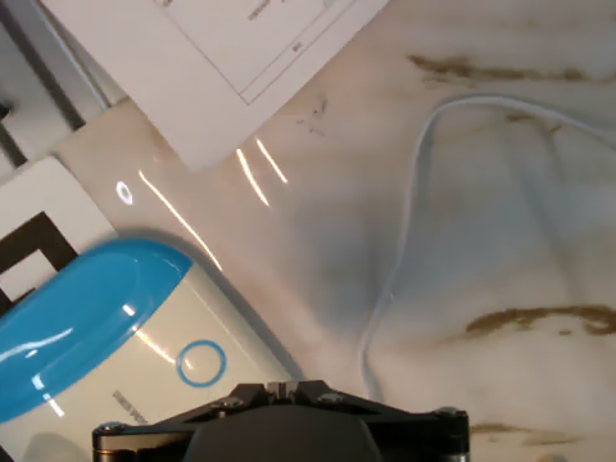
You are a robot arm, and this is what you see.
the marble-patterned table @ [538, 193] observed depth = 331 mm
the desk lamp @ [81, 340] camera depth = 311 mm
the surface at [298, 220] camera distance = 329 mm
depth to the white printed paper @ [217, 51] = 300 mm
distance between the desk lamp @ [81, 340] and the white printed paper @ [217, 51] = 171 mm
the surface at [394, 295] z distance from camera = 340 mm
